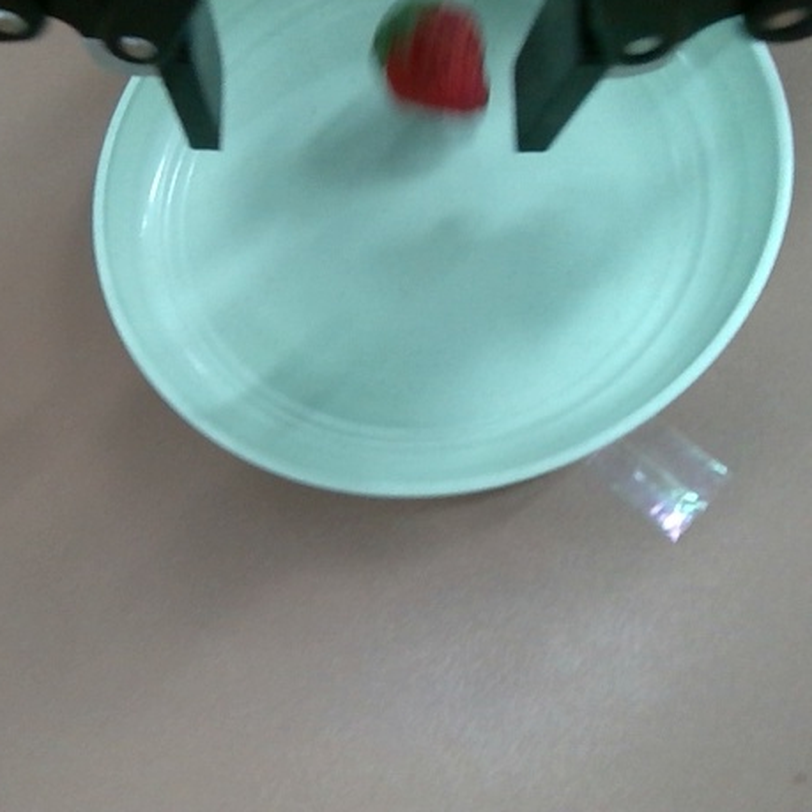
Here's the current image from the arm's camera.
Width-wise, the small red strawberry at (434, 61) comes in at 2.7 cm.
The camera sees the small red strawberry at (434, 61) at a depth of 18.9 cm.
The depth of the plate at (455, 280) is 20.6 cm.
